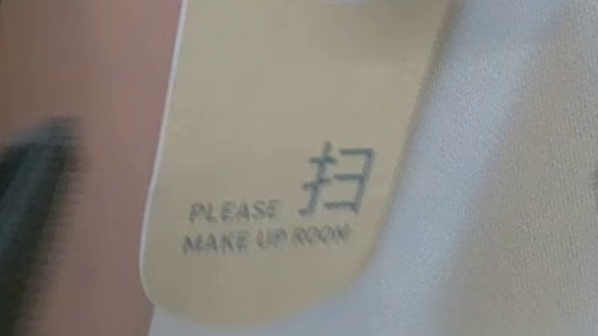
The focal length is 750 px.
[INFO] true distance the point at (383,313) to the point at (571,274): 8.2 cm
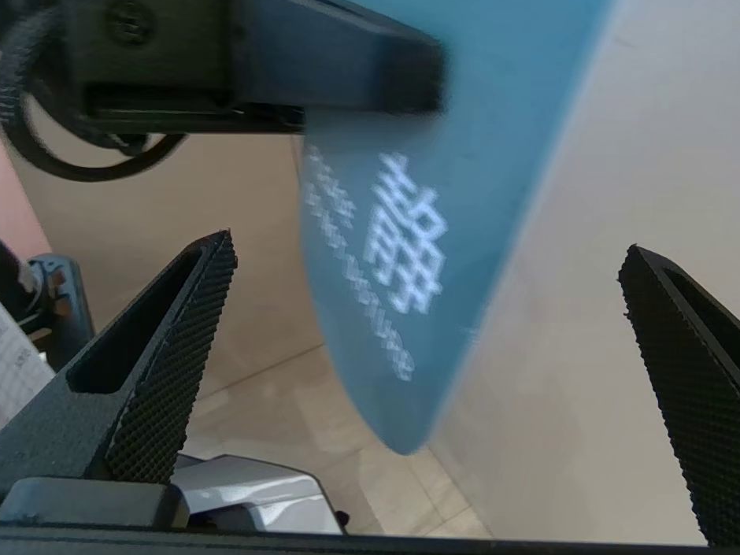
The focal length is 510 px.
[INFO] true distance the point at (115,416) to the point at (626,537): 58.5 cm
